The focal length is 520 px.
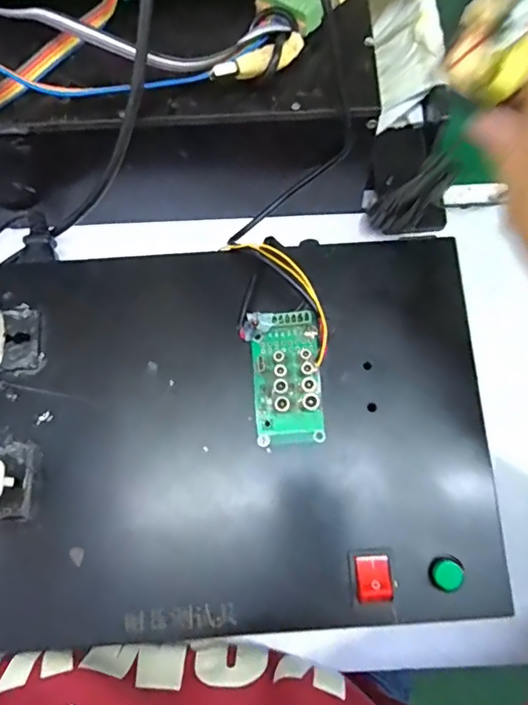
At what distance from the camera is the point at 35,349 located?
12.70 inches

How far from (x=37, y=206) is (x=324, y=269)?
215 mm

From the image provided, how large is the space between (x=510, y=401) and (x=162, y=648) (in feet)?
1.079

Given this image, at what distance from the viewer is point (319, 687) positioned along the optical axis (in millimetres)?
262

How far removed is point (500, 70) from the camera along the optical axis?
0.207 meters

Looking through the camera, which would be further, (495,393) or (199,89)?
(495,393)

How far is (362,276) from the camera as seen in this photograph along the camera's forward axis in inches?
12.92

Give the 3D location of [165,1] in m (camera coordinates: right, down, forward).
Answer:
(-0.057, -0.207, 0.321)

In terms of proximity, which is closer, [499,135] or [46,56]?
[499,135]

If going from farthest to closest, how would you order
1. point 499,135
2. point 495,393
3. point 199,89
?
1. point 495,393
2. point 199,89
3. point 499,135

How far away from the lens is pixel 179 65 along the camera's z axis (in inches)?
11.58

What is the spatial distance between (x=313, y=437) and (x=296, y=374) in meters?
0.039

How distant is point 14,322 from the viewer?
1.070 feet

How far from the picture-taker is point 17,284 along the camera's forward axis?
0.337m

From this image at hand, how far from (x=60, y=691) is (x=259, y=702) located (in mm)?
102

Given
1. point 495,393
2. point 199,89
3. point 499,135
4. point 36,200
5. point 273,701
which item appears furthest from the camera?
point 495,393

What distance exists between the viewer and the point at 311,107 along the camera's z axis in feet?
1.006

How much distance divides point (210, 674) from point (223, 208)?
0.307m

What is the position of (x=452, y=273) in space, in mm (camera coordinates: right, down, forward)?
(121, -50, 327)

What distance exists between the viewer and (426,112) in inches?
15.93

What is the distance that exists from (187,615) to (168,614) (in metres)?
0.011

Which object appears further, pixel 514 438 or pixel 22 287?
pixel 514 438

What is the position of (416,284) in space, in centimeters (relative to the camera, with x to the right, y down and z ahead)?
(9.6, -4.2, 32.3)
